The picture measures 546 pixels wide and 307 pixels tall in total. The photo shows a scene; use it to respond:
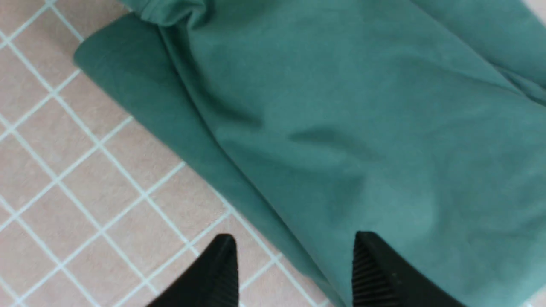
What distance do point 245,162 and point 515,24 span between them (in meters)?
0.192

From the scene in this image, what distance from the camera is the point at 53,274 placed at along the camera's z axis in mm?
273

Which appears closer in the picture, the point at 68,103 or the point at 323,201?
the point at 323,201

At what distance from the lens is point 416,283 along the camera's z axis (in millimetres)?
84

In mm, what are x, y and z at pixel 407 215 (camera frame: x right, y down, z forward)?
(72, 31, 221)

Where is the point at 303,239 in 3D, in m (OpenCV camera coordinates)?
(0.013, 0.046, 0.224)

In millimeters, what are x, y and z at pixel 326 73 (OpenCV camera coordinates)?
(25, -49, 215)

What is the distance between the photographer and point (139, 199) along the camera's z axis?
0.884 ft

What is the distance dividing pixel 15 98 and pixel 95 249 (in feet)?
0.390

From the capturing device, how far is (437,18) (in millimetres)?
241

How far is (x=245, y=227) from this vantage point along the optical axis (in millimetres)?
269

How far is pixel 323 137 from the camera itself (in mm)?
215

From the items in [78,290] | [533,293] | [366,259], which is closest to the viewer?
[366,259]

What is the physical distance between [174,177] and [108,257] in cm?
7.3

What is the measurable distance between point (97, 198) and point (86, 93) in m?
0.072

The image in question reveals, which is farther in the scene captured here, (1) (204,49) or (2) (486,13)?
(2) (486,13)

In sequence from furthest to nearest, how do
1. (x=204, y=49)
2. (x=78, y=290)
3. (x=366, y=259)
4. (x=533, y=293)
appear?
(x=78, y=290) → (x=533, y=293) → (x=204, y=49) → (x=366, y=259)

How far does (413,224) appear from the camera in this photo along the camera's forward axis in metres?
0.223

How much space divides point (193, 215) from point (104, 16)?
0.490 feet

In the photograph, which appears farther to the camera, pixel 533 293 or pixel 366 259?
pixel 533 293

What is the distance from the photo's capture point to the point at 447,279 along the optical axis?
0.228 meters

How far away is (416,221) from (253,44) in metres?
0.135

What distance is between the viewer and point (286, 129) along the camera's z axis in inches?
8.23
